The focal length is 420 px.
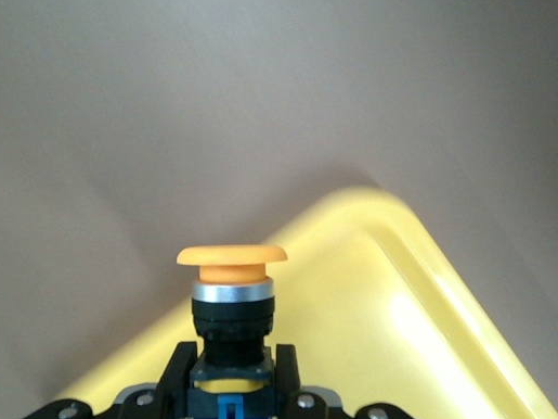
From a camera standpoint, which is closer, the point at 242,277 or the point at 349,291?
the point at 242,277

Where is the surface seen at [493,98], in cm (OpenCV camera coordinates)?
(12.6, -6.5, 24.9)

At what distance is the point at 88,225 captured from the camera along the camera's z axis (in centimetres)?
25.7

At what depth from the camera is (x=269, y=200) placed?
25.6cm

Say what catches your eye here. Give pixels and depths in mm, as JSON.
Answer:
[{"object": "yellow button", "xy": [231, 300], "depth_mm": 134}]

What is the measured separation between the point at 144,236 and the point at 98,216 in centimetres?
3.1

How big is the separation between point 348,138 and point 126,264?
0.516ft

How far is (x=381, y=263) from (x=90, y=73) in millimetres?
210

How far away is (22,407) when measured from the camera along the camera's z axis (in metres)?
0.271

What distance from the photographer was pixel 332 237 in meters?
0.255

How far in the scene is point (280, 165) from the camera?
0.253 m

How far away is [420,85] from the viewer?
0.815 ft

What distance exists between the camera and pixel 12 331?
0.869 ft

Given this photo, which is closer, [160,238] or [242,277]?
[242,277]

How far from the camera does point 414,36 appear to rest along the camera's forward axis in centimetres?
24.5

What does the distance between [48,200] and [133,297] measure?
0.265 feet

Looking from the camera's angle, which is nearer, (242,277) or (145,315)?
(242,277)

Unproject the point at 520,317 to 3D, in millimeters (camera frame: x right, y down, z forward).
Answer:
(152, 68, 265)
